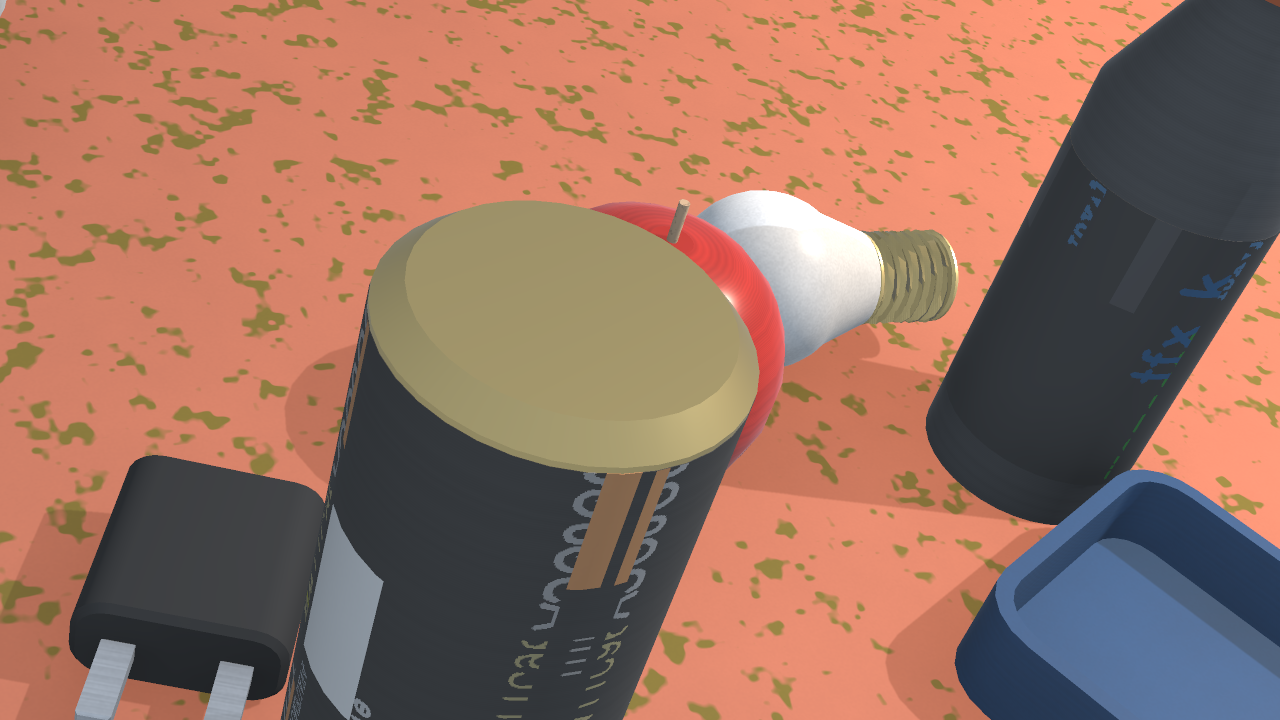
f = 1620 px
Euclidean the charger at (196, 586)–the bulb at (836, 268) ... 7.2 inches
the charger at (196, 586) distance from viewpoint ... 12.0 inches
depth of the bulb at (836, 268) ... 16.2 inches
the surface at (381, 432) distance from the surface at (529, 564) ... 1.0 inches
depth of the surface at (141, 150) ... 17.3 inches
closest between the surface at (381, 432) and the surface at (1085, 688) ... the surface at (381, 432)
